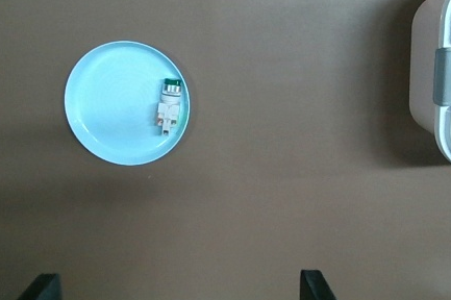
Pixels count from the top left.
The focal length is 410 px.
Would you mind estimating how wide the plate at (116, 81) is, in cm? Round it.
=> Roughly 18 centimeters.
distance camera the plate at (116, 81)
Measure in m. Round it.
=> 0.60 meters, roughly.
